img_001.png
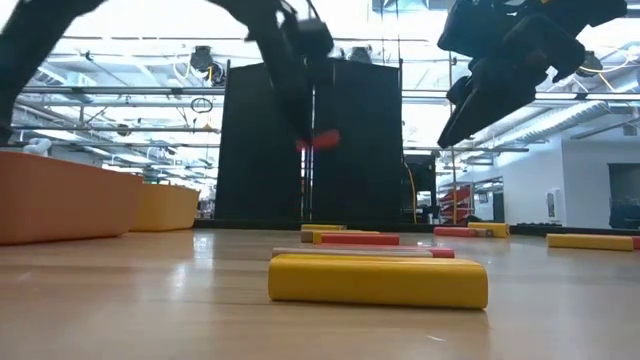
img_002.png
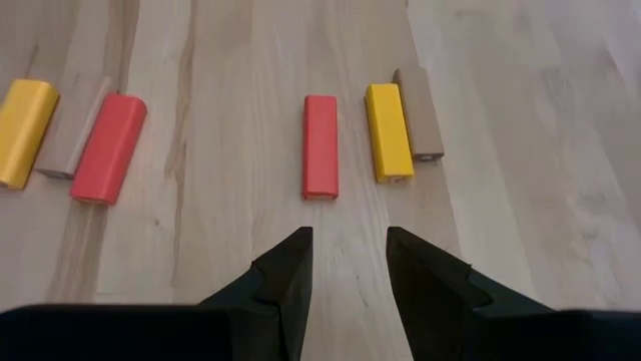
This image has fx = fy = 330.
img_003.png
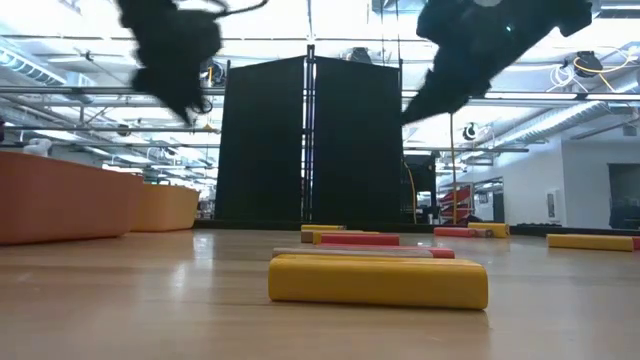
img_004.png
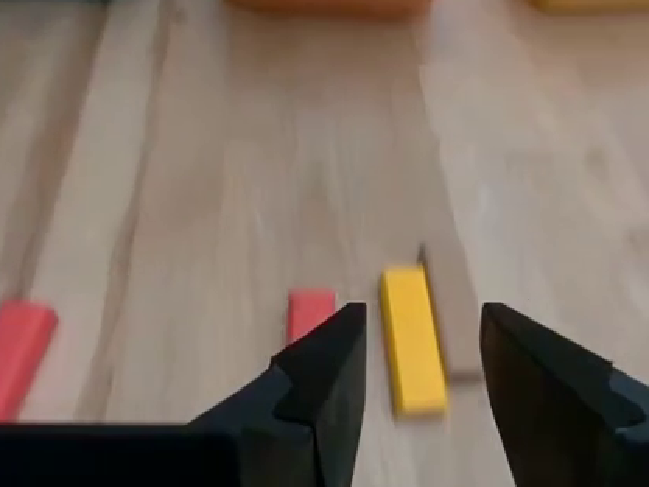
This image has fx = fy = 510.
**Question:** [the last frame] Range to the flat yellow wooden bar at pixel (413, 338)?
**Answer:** It's about 9.8 inches away.

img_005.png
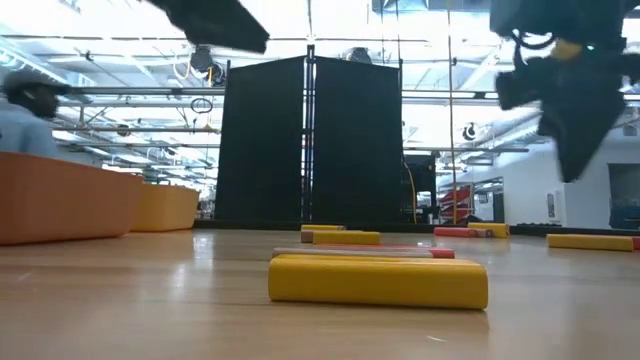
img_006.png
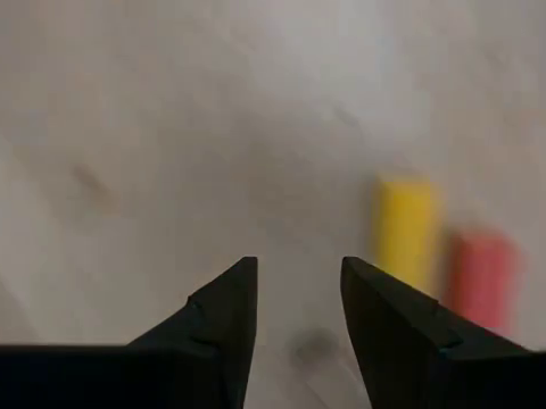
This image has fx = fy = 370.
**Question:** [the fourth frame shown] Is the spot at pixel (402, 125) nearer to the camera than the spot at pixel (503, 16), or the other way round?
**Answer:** The closer one is the spot at pixel (402, 125).

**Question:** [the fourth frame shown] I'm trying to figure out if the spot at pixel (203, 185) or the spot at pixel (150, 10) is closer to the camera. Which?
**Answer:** The spot at pixel (203, 185) is the nearer one.

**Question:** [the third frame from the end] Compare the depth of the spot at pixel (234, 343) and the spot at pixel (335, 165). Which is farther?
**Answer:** That would be the spot at pixel (335, 165).

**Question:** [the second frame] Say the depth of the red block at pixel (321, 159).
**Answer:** It's about 8.7 inches away.

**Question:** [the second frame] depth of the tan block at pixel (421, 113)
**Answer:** Approximately 9.5 inches.

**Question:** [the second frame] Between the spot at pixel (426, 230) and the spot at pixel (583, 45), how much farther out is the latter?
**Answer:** About 2.9 inches further away.

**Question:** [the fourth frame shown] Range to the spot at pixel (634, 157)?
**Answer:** The depth is 13.1 inches.

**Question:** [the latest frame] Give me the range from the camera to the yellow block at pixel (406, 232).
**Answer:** It's roughly 6.8 inches from the lens.

